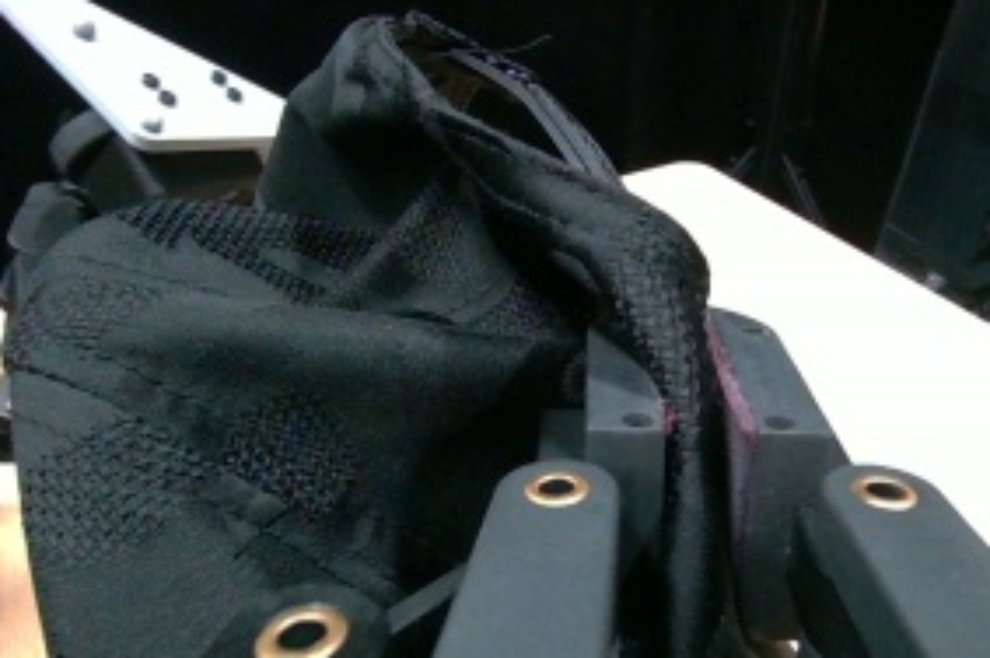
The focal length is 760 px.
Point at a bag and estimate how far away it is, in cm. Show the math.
Location: (292, 358)
Endpoints: (22, 504), (708, 364)
Span in the image = √((708 - 22)² + (504 - 364)²) = 700 px
Real span ≈ 8.1 cm
Distance = focal length × real span / span in the image = 760 × 8.1 / 700 = 8.8 cm
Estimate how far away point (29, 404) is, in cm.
9.1
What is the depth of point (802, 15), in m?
1.191
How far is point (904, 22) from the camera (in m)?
1.275
